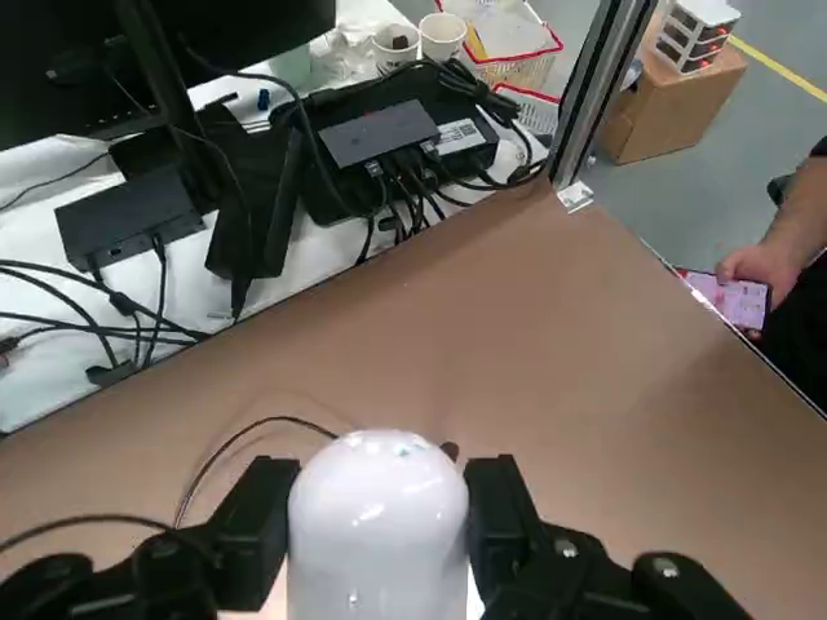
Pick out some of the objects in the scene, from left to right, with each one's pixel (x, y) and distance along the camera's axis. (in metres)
black monitor: [60, 60], 0.519 m
black power adapter: [104, 229], 0.585 m
black power adapter: [365, 138], 0.611 m
white paper cup: [387, 58], 0.719 m
white paper cup: [442, 35], 0.762 m
red white basket: [531, 70], 1.851 m
red white basket: [539, 111], 1.683 m
cardboard box: [667, 110], 1.704 m
white drawer organizer: [691, 34], 1.514 m

